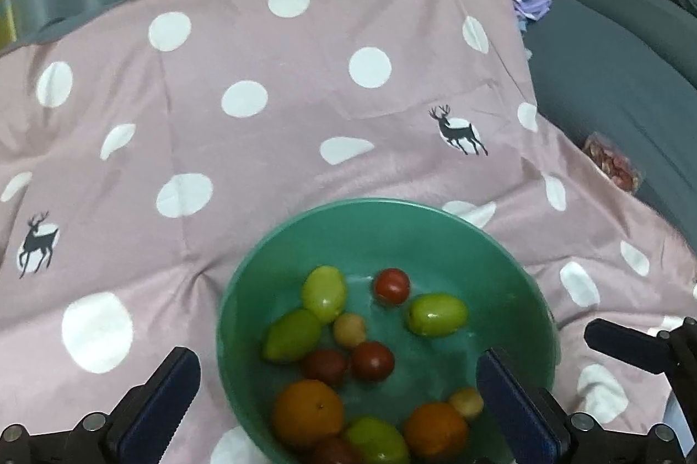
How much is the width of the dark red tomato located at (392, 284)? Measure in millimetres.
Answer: Roughly 30 mm
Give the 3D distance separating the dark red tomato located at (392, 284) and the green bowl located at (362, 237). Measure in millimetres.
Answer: Roughly 45 mm
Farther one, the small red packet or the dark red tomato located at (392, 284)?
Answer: The small red packet
